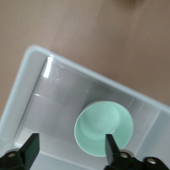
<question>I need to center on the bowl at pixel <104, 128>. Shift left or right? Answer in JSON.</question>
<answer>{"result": "right"}</answer>
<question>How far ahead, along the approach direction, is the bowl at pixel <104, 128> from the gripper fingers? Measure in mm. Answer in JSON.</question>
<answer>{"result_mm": 155}</answer>
